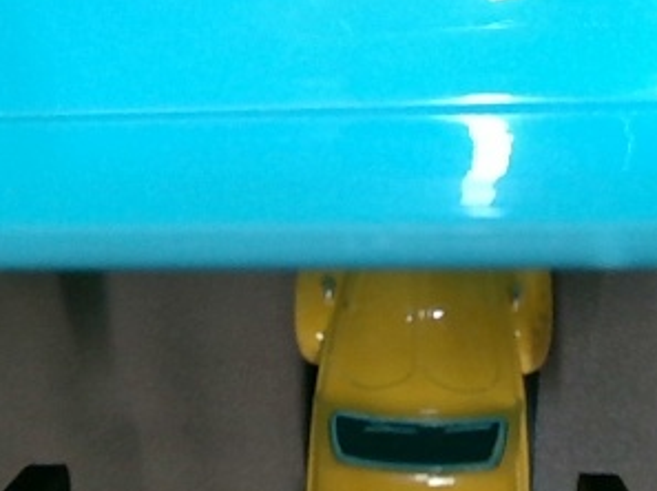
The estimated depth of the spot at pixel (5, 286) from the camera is 18.4cm.
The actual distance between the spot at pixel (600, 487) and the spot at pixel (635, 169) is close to 5.6cm.
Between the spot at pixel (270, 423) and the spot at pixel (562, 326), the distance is 6.4cm.
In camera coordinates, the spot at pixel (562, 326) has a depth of 17.1cm.
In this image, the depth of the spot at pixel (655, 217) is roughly 14.2cm.
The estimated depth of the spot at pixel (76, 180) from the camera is 16.5cm.
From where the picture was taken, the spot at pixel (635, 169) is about 15.1cm away.
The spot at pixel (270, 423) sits 18.3cm from the camera.
